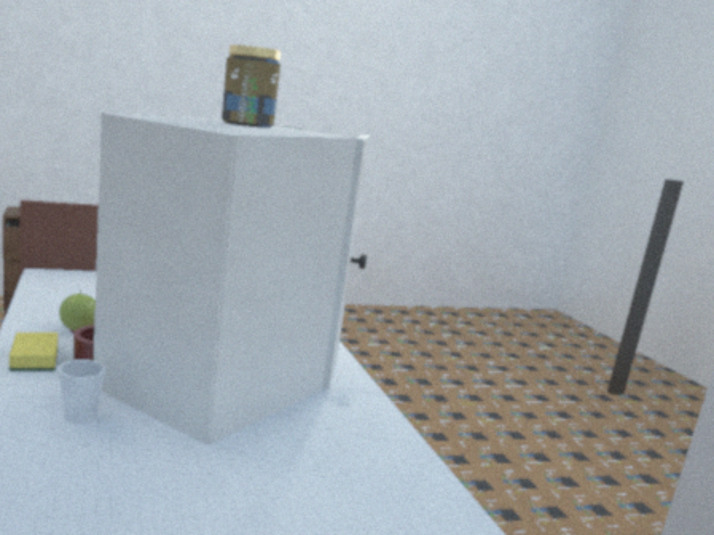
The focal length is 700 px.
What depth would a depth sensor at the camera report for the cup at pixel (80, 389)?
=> Depth: 927 millimeters.
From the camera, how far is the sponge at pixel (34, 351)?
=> It's 1096 millimeters away.
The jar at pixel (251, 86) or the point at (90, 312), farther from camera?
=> The point at (90, 312).
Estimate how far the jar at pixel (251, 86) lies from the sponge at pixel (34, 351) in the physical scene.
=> I get 555 millimeters.
